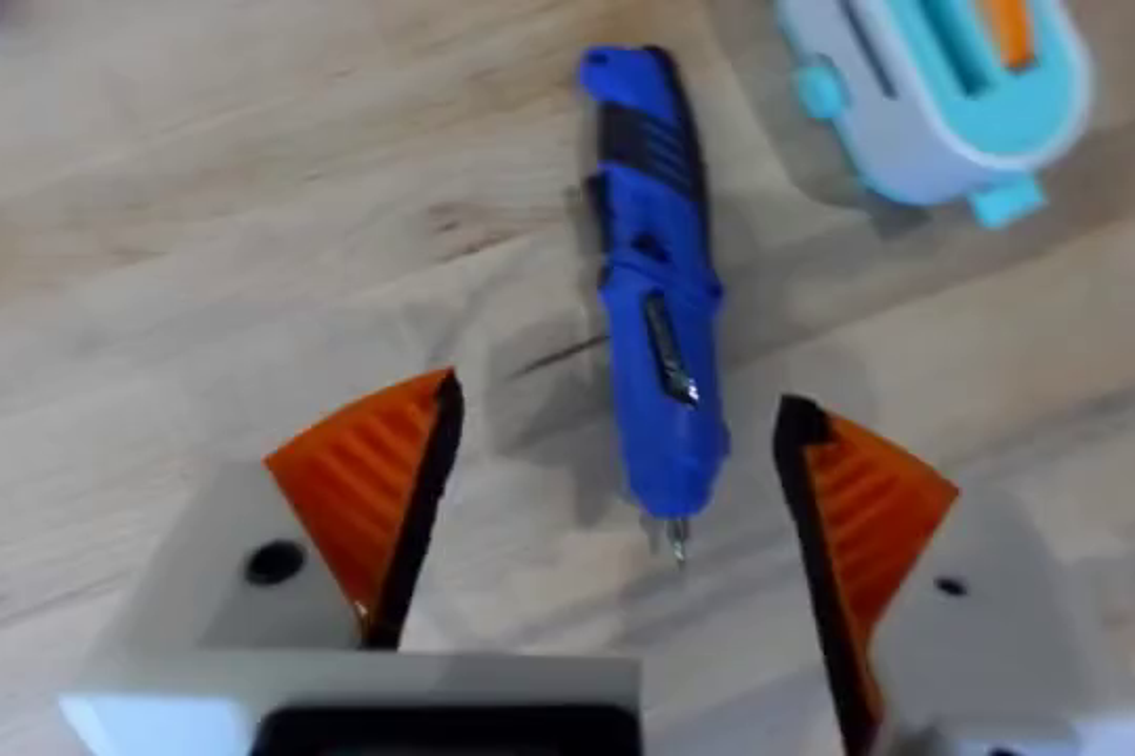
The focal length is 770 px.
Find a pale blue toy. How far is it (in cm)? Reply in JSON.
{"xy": [942, 95], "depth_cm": 27.5}
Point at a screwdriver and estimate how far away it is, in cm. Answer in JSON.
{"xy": [656, 316], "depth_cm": 31.8}
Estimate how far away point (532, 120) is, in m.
0.358
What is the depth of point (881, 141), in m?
0.316
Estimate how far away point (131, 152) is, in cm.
34.7
